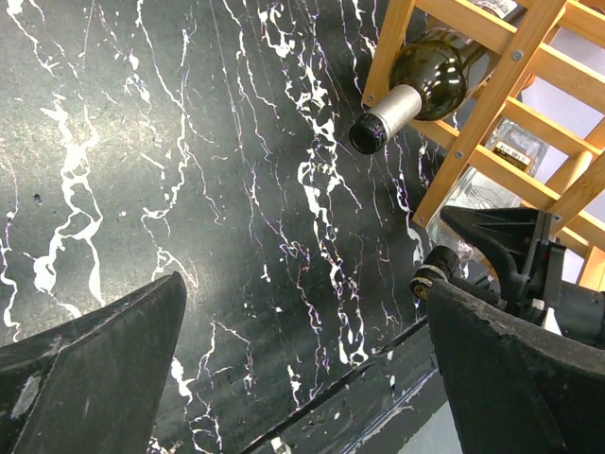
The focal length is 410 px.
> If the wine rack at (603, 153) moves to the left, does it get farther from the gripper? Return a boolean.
False
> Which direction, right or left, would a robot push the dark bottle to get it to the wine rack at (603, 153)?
Right
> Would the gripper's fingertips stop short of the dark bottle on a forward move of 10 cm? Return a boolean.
True
